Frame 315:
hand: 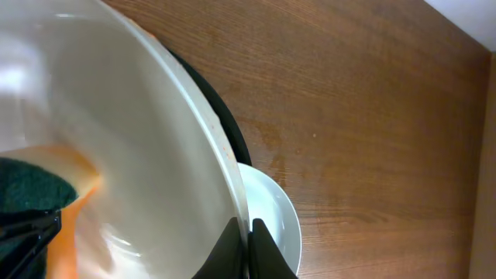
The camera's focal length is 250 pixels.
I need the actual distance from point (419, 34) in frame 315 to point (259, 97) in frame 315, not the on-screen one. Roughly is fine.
approximately 0.41 m

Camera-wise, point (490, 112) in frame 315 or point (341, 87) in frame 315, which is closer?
point (341, 87) in frame 315

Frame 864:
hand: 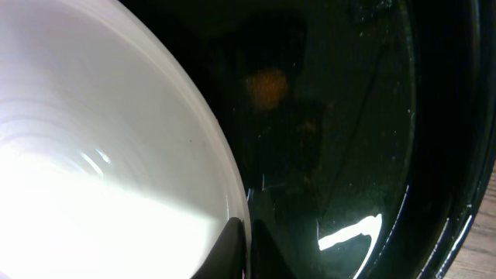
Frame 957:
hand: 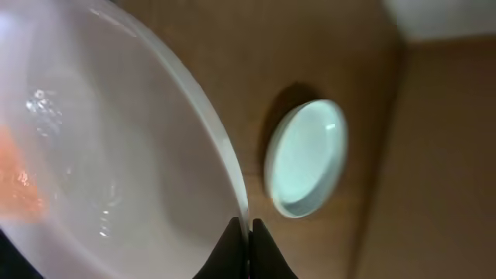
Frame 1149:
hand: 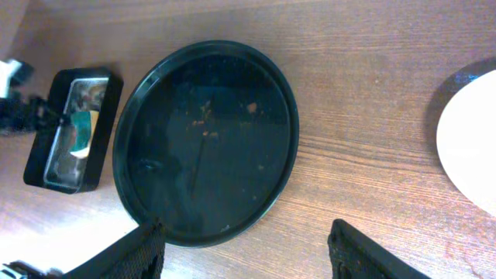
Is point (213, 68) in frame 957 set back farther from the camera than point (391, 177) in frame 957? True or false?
false

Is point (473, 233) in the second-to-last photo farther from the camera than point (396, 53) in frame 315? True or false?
true

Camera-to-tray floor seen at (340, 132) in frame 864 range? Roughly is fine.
approximately 0.10 m

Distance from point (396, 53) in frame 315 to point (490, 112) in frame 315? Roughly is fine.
approximately 0.41 m

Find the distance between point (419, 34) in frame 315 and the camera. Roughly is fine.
approximately 0.49 m

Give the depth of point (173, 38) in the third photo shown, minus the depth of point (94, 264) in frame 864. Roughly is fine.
0.11 m

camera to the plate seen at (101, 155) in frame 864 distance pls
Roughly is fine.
approximately 0.11 m

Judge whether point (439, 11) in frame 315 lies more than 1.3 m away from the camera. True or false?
false

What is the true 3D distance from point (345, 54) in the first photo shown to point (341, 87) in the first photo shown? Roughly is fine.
approximately 0.05 m

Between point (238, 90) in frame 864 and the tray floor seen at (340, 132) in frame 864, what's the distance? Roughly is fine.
approximately 0.04 m

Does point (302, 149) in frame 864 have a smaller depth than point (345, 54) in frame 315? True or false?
true

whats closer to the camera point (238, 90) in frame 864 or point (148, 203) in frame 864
point (238, 90) in frame 864

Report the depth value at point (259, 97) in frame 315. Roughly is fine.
approximately 0.31 m

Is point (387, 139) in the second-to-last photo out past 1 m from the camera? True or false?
false

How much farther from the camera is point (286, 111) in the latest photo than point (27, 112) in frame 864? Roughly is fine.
0.29 m

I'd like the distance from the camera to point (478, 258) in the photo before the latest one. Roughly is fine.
approximately 0.56 m

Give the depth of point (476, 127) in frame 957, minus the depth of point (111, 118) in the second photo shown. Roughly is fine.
0.48 m

